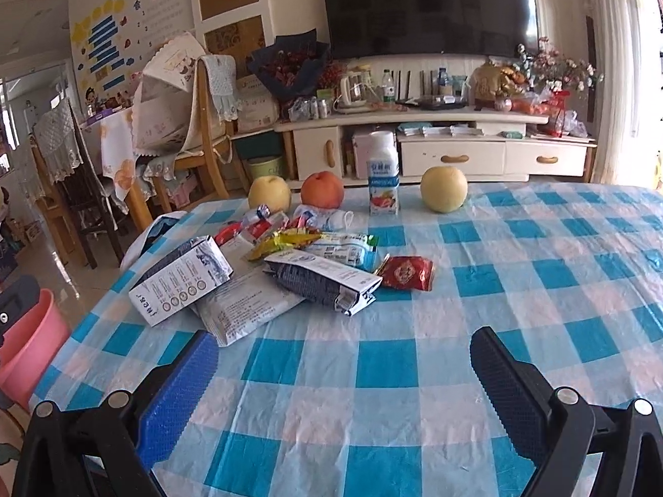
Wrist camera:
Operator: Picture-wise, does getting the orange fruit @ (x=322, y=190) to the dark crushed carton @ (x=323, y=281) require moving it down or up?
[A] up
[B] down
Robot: B
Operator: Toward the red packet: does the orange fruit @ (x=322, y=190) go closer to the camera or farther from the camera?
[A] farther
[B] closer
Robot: B
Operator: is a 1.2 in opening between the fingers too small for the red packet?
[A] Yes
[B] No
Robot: A
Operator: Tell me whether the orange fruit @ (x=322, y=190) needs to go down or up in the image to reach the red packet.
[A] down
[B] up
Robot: A
